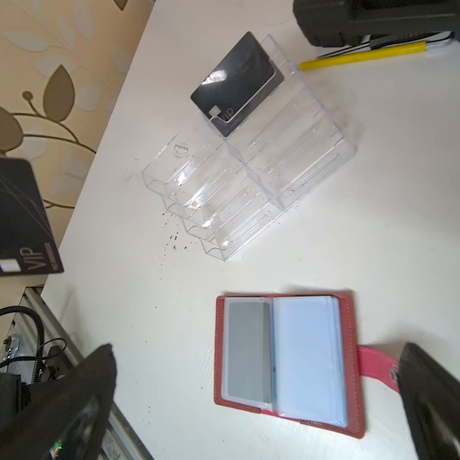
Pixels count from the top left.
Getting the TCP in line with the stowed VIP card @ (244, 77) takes 1.0 centimetres to the left and 6.5 centimetres up.
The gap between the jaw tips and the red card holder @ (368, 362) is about 18.5 centimetres.
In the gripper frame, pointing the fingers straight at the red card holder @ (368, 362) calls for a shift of 9.5 centimetres to the right and 12.8 centimetres down.
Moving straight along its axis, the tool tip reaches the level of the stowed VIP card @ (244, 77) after 24.4 centimetres.
